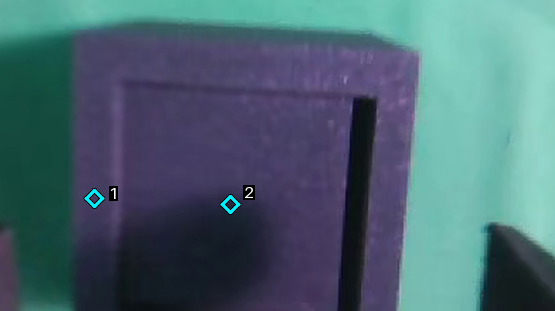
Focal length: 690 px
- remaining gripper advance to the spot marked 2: 1.9 in
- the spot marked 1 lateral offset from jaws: left by 1.5 in
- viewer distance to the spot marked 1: 7.0 in
